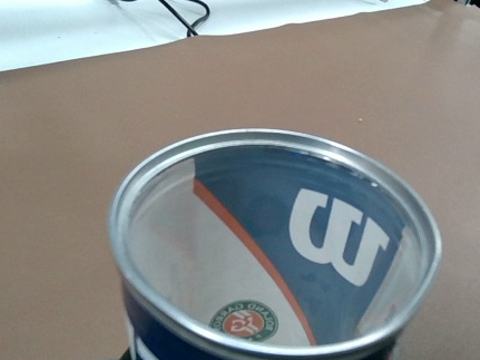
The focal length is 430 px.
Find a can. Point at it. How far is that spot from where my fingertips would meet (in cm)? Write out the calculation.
Where the fingertips would meet: at (264, 354), depth ≈ 16.4 cm
Can: at (273, 286), depth ≈ 16.8 cm
Forward = object depth − fingertip depth = 16.8 − 16.4 = 0.4 cm
Right of the fingertips ≈ 0.3 cm
Down from the fingertips ≈ -2.5 cm
Distance = √(forward² + right² + down²) = √(0.4² + 0.3² + (-2.5)²) = 2.5 cm
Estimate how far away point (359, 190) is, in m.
0.141
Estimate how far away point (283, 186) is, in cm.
14.9
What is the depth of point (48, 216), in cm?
34.6
